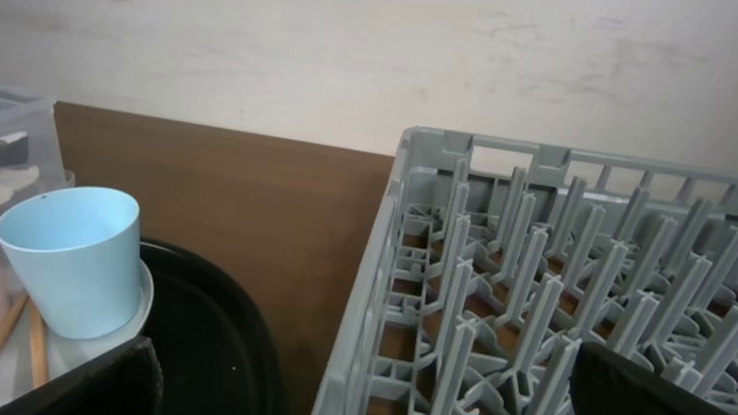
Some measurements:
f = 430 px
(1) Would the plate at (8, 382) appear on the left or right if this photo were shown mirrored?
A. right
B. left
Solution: A
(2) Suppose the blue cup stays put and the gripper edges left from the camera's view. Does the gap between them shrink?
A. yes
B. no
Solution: A
